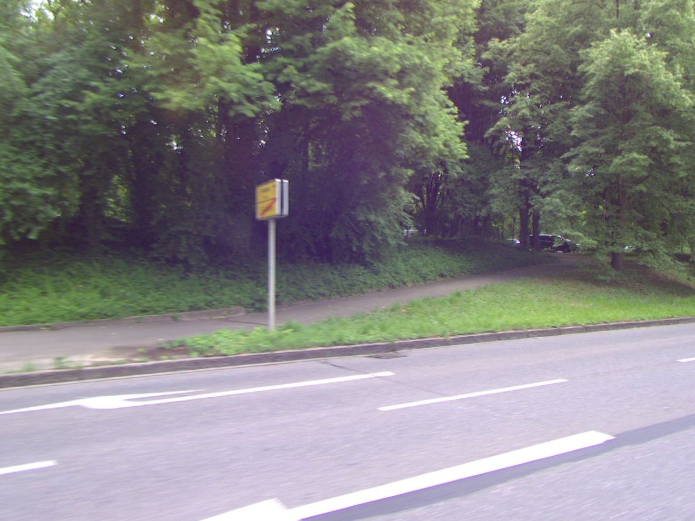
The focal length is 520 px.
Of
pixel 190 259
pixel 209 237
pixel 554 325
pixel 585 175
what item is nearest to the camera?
pixel 554 325

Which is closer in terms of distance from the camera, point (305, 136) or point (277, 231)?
point (305, 136)

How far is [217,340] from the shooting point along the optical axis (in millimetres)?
7979

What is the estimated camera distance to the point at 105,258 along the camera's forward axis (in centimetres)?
1343

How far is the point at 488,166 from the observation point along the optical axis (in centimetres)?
2324

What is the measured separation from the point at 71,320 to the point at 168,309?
2.08 metres

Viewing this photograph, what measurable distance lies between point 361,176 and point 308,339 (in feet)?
19.0

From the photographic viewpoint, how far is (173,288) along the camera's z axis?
12724mm

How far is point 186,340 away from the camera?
324 inches

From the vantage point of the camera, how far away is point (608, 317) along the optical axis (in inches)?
508

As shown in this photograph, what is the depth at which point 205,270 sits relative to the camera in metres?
14.5

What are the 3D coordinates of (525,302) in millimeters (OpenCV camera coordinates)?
(4893, 1123, 14367)

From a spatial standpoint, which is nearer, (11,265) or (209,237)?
(11,265)

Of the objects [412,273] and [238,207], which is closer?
[238,207]

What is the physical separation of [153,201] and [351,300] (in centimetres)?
616

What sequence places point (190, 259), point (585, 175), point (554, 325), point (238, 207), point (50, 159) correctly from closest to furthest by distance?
point (50, 159), point (554, 325), point (190, 259), point (238, 207), point (585, 175)

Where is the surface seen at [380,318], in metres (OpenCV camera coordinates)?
(0.65, 1.11, 10.30)

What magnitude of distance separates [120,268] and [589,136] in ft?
50.8

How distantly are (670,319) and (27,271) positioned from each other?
15766 mm

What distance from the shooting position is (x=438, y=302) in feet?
44.3

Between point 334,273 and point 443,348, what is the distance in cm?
814

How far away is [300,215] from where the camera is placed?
692 inches

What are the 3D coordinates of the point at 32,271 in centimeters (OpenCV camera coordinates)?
(-732, 25, 1191)
